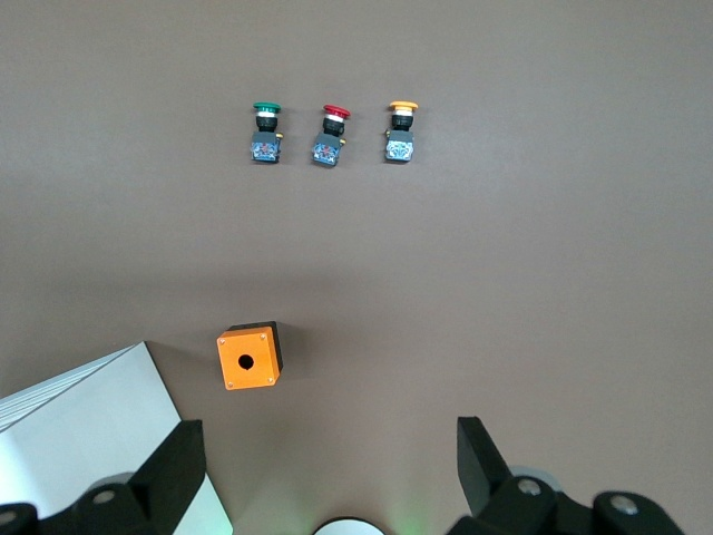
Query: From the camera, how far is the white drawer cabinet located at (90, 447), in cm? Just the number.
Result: 48.6
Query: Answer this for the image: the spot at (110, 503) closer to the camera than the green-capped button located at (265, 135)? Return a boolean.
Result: true
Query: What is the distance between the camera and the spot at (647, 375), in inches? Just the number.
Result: 25.9
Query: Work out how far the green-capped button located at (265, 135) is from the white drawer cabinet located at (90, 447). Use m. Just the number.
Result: 0.437
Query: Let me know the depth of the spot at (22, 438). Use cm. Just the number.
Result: 41.2
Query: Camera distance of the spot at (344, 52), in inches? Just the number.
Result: 23.4
